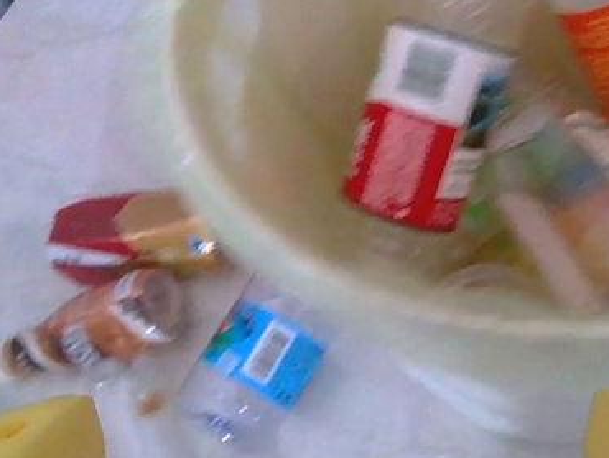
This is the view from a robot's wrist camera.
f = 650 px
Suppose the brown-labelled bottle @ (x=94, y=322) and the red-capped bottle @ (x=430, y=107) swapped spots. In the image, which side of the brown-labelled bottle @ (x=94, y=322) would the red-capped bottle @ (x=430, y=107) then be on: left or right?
left
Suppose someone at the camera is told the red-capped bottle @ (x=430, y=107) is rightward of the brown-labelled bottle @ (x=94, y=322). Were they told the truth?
yes
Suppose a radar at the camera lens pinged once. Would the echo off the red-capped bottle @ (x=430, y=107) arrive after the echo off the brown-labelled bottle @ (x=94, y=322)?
no
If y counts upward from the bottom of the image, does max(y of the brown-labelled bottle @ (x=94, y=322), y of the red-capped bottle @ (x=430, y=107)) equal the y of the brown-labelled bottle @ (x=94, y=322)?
no
